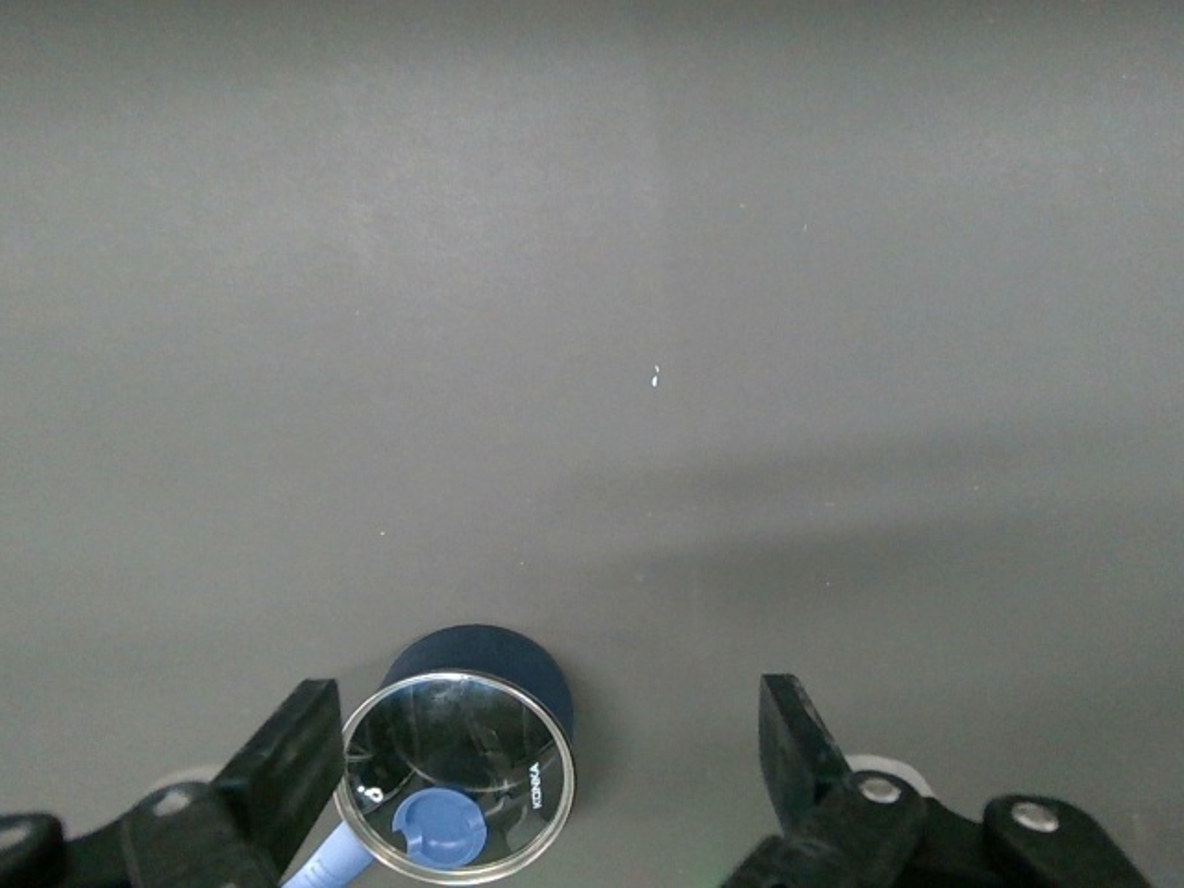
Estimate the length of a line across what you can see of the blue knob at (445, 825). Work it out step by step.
Real size ≈ 5.3 cm
Edge pixels: (408, 844), (478, 809)
Size in pixels = √((478 - 408)² + (844 - 809)²) = 78 px
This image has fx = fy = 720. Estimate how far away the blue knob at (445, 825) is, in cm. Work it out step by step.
Distance = focal length × real size / size in pixels = 720 × 5.3 / 78 = 48.9 cm
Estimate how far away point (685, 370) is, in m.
0.527
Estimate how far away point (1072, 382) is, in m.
0.526
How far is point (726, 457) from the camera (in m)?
0.541
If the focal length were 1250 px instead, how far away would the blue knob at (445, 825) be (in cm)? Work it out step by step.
Distance = focal length × real size / size in pixels = 1250 × 5.3 / 78 = 84.9 cm
